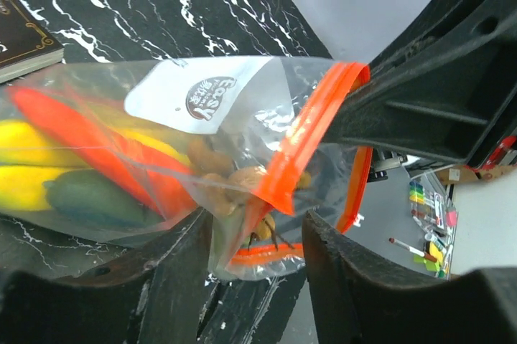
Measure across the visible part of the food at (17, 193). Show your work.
Physical size ≈ 3.4 cm
Endpoints: (17, 165), (17, 211)
Size in pixels = 211 − 165 = 46 px
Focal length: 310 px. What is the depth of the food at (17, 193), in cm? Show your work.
Depth = focal length × physical size ÷ size in pixels = 310 × 3.4 ÷ 46 = 22.9 cm
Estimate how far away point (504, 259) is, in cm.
220.1
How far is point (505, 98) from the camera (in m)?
0.136
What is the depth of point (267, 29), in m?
0.549
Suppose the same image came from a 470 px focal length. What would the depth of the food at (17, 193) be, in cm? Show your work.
Depth = focal length × physical size ÷ size in pixels = 470 × 3.4 ÷ 46 = 34.7 cm
